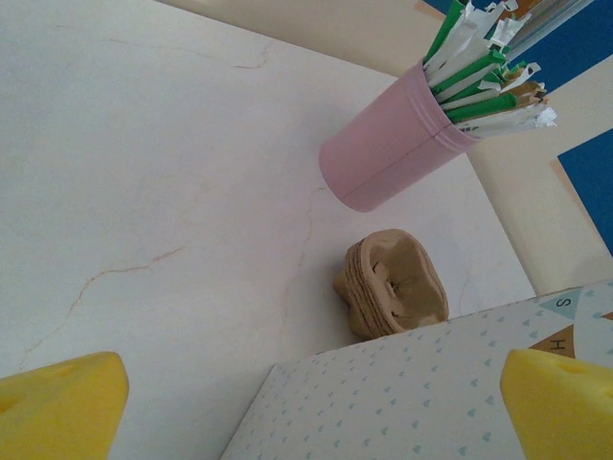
(1) Using the camera axes x forward, y right, z down, what are the x, y, z coordinates of the brown pulp cup carrier in mm?
Solution: (318, 63, 58)
(2) The camera defines the axes x forward, y right, z down. What's the position of the smooth pink tumbler relative to it in mm?
Solution: (370, 95, -91)
